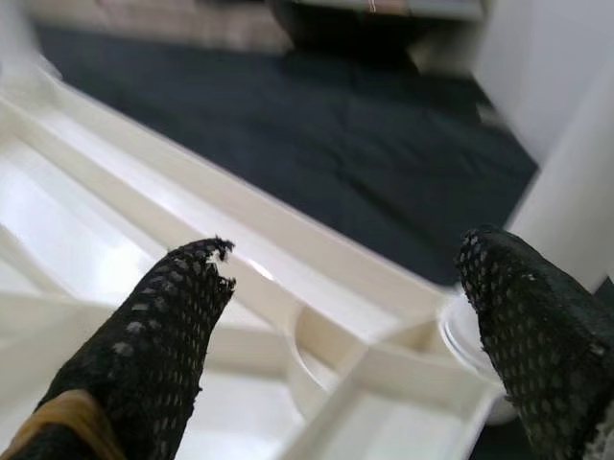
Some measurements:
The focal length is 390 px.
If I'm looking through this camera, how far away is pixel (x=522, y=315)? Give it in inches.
2.8 inches
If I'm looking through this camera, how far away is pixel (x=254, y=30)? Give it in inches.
33.9 inches
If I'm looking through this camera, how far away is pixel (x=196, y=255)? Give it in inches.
3.4 inches
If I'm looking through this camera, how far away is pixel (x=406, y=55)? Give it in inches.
32.9 inches
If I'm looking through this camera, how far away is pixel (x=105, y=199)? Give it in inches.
11.3 inches
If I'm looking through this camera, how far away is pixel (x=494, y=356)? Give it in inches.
3.3 inches
